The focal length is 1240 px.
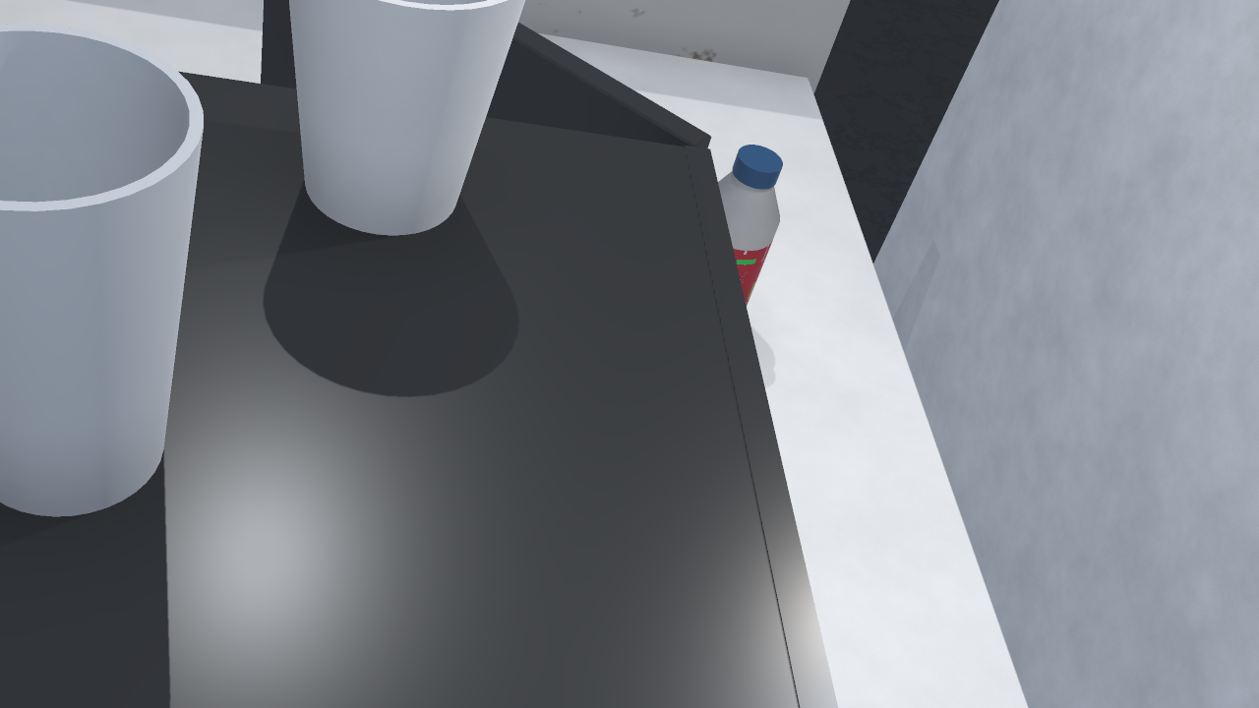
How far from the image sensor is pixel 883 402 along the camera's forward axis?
2.815 ft

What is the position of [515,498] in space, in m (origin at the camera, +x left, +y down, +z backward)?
(0.034, 0.043, -0.369)

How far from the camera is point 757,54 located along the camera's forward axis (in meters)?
1.143

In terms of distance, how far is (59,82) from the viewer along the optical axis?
0.300 meters

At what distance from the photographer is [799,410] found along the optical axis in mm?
832

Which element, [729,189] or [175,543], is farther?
[729,189]

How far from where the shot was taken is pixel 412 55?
0.381 m

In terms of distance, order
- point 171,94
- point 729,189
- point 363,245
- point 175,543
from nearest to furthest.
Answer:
point 171,94 → point 175,543 → point 363,245 → point 729,189

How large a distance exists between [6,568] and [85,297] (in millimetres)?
88

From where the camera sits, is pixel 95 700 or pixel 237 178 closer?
pixel 95 700

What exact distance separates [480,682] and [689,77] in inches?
34.06

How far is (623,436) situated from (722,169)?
25.68 inches

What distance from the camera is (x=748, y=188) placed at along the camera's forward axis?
0.793m

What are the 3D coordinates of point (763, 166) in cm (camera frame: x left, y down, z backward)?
(-8.5, -11.8, -78.7)

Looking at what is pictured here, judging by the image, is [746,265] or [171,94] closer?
[171,94]

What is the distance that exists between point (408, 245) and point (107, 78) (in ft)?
0.493

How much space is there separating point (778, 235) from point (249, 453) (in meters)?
0.665

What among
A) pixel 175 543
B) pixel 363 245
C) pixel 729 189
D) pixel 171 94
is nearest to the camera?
pixel 171 94

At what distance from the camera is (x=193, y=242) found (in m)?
0.415

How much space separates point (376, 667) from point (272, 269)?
0.155 metres

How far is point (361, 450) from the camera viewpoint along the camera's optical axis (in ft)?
1.207

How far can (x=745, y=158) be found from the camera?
2.586 feet

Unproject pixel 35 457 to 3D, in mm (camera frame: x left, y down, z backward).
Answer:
(147, 26, -308)
